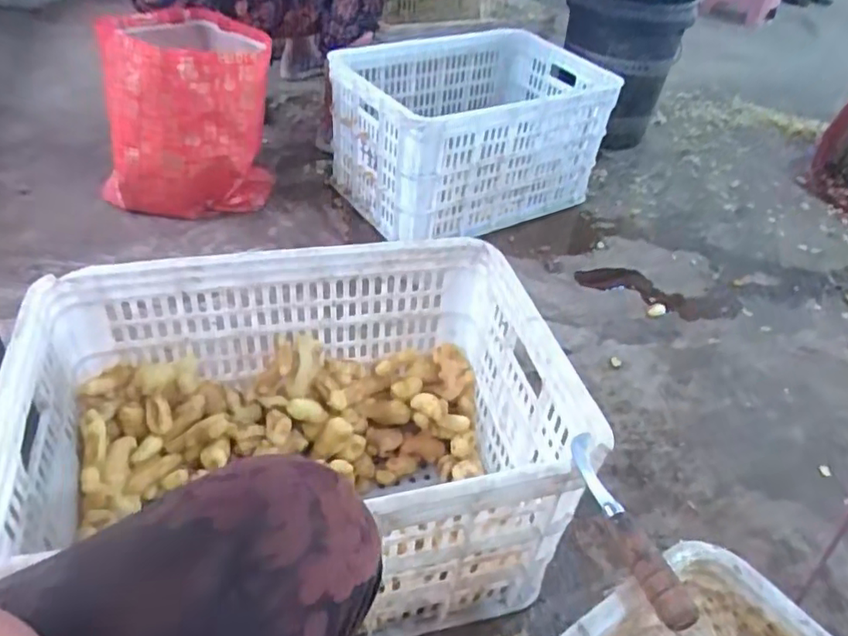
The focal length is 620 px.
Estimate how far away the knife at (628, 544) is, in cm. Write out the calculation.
Edges: (570, 442), (688, 628)
True span across the line of sight: about 17.6 cm
Span in pixels = sqrt((688 - 570)^2 + (628 - 442)^2) = 220 px
Depth = focal length * true span / span in pixels = 620 * 17.6 / 220 = 49.6 cm
